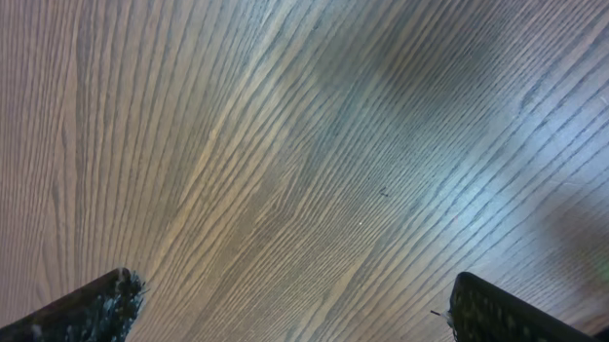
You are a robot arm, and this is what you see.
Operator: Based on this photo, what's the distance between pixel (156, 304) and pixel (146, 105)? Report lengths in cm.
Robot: 24.4 cm
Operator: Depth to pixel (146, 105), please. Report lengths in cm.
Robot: 25.1 cm
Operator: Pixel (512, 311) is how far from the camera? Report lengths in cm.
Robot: 7.1 cm
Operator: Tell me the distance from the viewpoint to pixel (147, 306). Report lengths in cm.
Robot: 37.2 cm
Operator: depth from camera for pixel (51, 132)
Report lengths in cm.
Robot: 28.0 cm
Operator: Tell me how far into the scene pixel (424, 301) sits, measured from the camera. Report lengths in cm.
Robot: 29.4 cm
